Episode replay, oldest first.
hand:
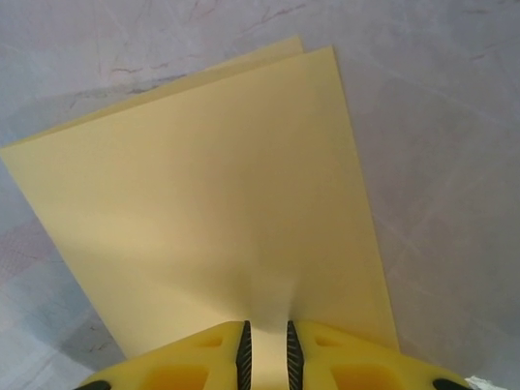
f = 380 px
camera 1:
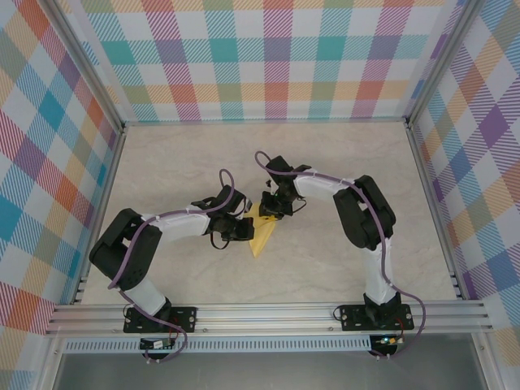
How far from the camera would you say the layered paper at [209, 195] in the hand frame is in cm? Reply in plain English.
8.4 centimeters.
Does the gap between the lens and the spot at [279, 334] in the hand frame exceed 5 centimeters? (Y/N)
Y
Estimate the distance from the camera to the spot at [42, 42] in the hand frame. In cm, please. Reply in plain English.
Somewhere near 9.0 centimeters.
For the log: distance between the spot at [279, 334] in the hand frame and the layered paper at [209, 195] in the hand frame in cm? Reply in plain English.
Looks like 4.0 centimeters.
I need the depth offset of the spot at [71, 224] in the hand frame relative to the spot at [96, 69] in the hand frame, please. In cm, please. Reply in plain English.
My estimate is 3.4 centimeters.
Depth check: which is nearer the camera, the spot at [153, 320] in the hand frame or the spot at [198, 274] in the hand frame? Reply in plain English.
Going with the spot at [198, 274] in the hand frame.
